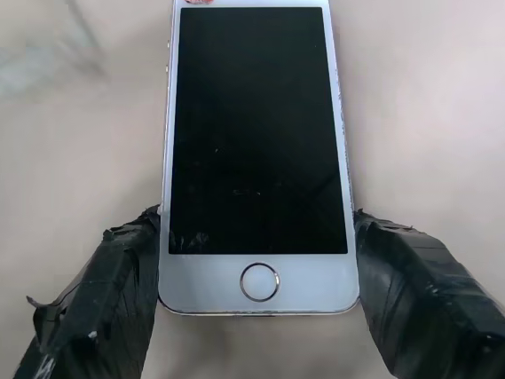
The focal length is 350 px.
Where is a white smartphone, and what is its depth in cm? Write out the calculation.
Position in the image: (256, 240)
Edges: (165, 152), (345, 152)
Size in pixels = 345 - 165 = 180 px
Real size ≈ 5.4 cm
Depth = focal length · real size / size in pixels = 350 · 5.4 / 180 = 10.5 cm
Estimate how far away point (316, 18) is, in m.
0.119
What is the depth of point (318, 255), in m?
0.096
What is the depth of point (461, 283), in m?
0.061
